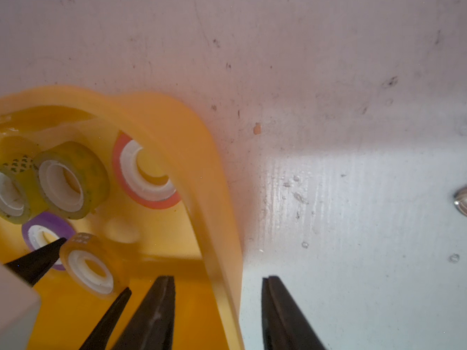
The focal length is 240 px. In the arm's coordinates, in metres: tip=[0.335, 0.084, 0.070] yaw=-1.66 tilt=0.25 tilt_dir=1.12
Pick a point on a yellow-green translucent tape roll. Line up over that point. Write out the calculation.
Yellow-green translucent tape roll: pixel (71, 171)
Where the gripper would land: (226, 291)
Offset right in the picture ~ -0.113 m
Offset up in the picture ~ 0.018 m
Picture right, in the arm's axes = (cos(yaw), sin(yaw)) = (cos(-1.66), sin(-1.66)) = (-0.089, -0.996)
Picture up, in the arm's axes = (-sin(yaw), cos(yaw)) = (0.996, -0.089)
Move = offset right * picture right + offset up * picture up = -0.113 * (-0.089, -0.996) + 0.018 * (0.996, -0.089) = (0.028, 0.111) m
Target = tip + move = (0.335, 0.084) + (0.028, 0.111) = (0.363, 0.195) m
Length of the move = sqrt(0.028**2 + 0.111**2) = 0.114 m
Lined up already (within 0.02 m)? 0.114 >= 0.02, so no
